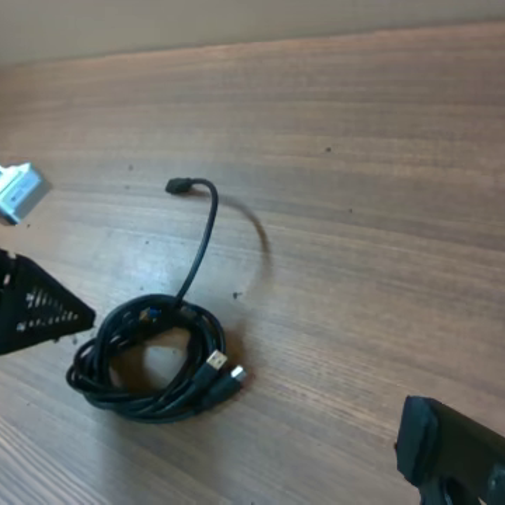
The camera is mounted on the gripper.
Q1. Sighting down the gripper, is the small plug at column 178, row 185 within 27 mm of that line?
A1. no

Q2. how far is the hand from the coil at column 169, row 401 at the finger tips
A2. Approximately 272 mm.

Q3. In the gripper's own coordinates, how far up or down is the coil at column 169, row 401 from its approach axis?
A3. It's 182 mm down in the gripper's frame.

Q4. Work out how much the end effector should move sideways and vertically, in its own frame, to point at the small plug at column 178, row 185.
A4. You'd move 15 mm left and 65 mm down.

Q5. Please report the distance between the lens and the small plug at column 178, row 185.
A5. The depth is 480 mm.

